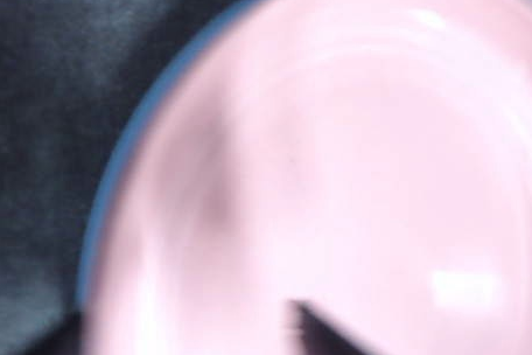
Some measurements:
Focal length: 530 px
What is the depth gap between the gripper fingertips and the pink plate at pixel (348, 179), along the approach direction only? Roughly 7.0 centimeters.
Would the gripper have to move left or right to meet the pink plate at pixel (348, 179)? The pink plate at pixel (348, 179)? right.
